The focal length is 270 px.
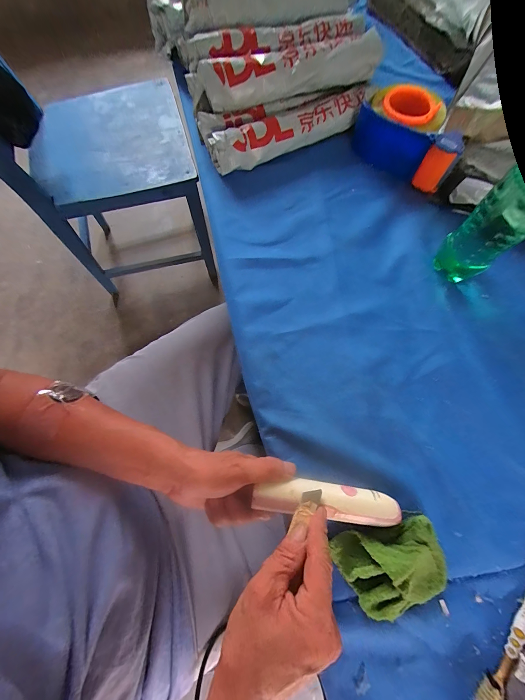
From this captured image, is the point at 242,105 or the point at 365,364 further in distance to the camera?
the point at 242,105

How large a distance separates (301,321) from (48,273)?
1.192 meters

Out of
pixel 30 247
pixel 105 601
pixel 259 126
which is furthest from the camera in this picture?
pixel 30 247

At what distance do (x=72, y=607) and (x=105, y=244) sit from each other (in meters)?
1.266

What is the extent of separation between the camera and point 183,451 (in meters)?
0.270

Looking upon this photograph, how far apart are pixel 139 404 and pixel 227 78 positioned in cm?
47.4

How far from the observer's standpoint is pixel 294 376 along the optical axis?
32.6cm

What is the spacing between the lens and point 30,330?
3.428ft

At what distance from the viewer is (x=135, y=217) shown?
118.7 cm

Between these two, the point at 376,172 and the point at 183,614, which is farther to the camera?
the point at 376,172

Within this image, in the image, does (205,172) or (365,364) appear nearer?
(365,364)

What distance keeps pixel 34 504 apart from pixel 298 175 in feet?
1.721

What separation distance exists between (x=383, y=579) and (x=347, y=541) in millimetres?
41

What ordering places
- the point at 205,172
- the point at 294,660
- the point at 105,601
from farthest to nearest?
the point at 205,172 > the point at 105,601 > the point at 294,660

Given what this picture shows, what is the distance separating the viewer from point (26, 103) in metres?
0.617

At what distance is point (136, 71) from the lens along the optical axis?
131.3 centimetres

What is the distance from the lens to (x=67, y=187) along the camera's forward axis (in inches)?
27.55

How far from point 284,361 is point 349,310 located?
0.107 m

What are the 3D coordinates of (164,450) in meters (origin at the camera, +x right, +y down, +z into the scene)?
(-0.097, 0.099, 0.267)

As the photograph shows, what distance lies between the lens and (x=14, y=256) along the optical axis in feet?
3.603

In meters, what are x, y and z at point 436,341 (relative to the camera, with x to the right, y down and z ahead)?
(0.210, -0.011, 0.326)

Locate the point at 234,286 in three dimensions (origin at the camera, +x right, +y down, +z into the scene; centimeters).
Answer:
(-3.8, -8.5, 36.0)

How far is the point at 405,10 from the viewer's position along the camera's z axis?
501 mm
